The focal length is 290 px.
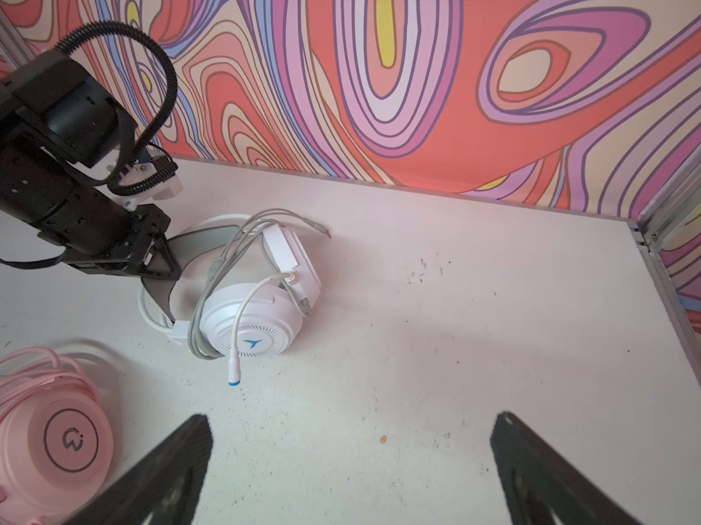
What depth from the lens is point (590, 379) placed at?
1.048 feet

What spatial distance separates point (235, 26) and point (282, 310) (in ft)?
1.499

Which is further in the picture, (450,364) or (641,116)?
(641,116)

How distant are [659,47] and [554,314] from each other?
326 millimetres

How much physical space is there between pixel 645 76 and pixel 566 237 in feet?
0.676

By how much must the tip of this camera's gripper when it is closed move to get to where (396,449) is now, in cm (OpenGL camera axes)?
(4.6, -12.1, -19.5)

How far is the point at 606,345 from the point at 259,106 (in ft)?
2.077

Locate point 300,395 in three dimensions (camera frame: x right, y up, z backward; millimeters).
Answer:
(-55, -137, -325)

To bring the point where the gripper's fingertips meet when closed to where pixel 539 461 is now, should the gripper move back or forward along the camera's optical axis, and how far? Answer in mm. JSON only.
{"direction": "back", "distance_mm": 21}

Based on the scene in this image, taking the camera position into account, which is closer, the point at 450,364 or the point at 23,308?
the point at 450,364

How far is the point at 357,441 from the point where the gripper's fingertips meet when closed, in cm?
23.3

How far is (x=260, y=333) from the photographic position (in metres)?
0.288

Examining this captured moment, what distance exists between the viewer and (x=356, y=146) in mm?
552

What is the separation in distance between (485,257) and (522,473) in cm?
38.8

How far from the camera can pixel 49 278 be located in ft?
1.466

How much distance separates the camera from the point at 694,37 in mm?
339

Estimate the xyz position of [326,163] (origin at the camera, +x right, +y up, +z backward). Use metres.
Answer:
(-0.050, 0.187, -0.596)

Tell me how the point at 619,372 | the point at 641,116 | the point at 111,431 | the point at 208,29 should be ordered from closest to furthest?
1. the point at 111,431
2. the point at 619,372
3. the point at 641,116
4. the point at 208,29

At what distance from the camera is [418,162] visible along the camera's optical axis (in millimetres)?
538

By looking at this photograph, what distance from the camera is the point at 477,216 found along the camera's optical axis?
0.488m

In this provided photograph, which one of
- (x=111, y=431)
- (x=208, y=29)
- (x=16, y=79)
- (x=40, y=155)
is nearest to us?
(x=16, y=79)

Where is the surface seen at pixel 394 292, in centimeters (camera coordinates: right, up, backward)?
(6.0, -3.8, -40.3)

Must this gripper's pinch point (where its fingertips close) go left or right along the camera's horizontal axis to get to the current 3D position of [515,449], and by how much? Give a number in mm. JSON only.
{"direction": "right", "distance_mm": 48}

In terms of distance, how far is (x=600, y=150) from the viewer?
17.41 inches

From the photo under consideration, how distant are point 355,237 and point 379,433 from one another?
0.868ft

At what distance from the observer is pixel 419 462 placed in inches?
11.09

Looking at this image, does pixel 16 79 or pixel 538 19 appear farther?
pixel 538 19
